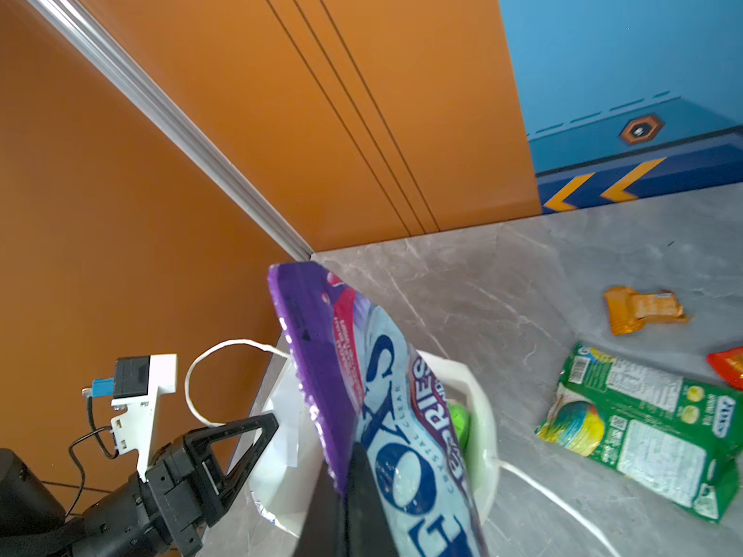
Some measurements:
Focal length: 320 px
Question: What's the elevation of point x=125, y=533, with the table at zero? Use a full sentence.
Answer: Point x=125, y=533 is 0.361 m above the table.

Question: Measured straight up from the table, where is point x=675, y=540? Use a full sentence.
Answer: Relative to the table, the height of point x=675, y=540 is 0.000 m.

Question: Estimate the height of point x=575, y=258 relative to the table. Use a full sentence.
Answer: Measured up from the table, point x=575, y=258 is at 0.000 m.

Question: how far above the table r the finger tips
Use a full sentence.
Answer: The fingertips are 0.429 m off the table.

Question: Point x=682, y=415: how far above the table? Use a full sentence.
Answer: Measured up from the table, point x=682, y=415 is at 0.024 m.

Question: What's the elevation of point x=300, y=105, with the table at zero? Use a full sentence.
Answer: Point x=300, y=105 is 0.347 m above the table.

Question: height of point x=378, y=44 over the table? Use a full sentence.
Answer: Relative to the table, the height of point x=378, y=44 is 0.365 m.

